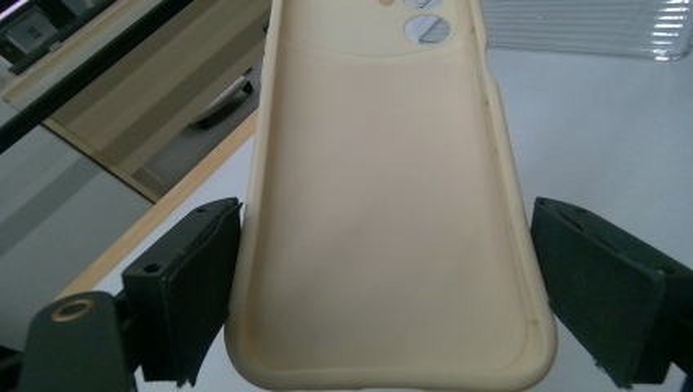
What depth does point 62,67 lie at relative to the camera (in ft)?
3.564

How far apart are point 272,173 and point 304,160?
0.41 inches

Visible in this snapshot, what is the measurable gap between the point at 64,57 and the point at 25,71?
0.196m

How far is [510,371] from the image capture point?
3.10 inches

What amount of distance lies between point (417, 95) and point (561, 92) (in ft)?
0.723

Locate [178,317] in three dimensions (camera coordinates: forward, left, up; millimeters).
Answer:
(63, 30, -22)

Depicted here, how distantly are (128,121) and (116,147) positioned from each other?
0.106m

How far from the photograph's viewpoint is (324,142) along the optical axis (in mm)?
110

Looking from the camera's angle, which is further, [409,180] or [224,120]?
[224,120]

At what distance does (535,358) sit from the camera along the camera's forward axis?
7.9 cm

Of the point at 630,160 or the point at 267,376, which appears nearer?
the point at 267,376

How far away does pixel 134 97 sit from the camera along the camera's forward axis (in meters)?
1.266

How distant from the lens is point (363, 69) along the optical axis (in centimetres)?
13.1

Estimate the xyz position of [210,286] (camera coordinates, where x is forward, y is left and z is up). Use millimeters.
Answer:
(74, 29, -19)

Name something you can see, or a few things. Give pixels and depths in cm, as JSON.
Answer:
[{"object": "phone case", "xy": [384, 203], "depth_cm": 10.0}]

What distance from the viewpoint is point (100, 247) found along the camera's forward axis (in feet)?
4.434

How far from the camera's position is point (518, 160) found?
25.9 centimetres
